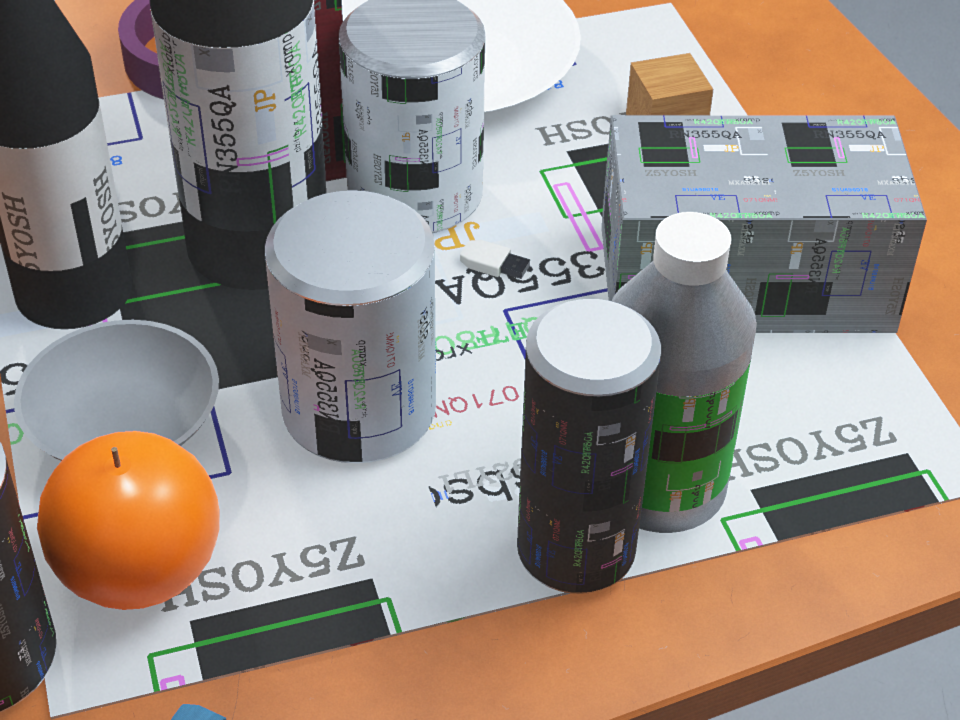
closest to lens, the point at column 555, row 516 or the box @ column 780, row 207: the point at column 555, row 516
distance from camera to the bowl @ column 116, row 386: 81cm
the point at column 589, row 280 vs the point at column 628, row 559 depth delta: 15cm
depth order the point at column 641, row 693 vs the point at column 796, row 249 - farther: the point at column 796, row 249
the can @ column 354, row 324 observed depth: 72cm
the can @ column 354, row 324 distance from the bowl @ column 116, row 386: 16cm
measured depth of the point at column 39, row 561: 74cm
